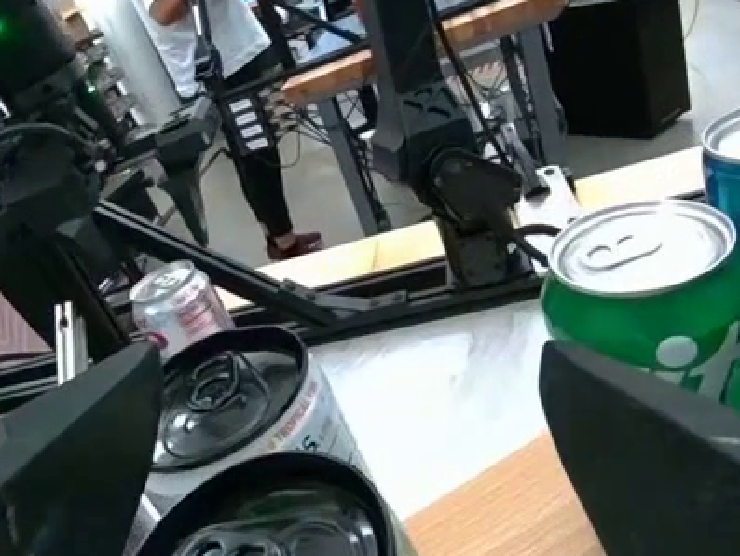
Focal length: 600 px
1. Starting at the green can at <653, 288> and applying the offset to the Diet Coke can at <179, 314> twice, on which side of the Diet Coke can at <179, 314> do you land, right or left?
Left
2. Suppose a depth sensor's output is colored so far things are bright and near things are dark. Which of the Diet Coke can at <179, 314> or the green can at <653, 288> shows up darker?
The green can
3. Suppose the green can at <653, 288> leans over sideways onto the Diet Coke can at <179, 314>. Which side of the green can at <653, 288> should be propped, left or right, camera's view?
Left
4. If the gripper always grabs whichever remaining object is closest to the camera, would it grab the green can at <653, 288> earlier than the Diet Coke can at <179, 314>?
Yes
